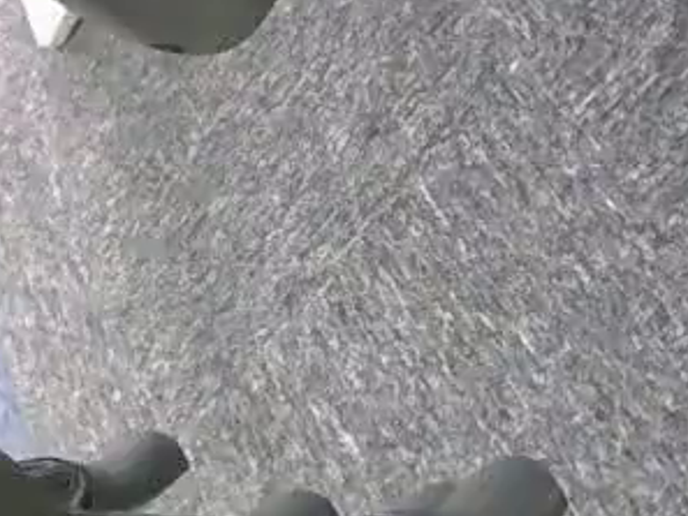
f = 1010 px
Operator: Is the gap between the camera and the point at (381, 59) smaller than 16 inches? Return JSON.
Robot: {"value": false}
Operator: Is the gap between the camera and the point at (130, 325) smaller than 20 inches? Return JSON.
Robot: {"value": false}
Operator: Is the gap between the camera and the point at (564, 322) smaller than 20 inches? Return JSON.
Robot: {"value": false}
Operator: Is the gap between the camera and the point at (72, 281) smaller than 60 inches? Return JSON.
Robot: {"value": true}
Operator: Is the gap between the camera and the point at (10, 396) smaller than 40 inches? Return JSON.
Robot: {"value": false}
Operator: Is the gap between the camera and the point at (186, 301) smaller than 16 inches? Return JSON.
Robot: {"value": false}
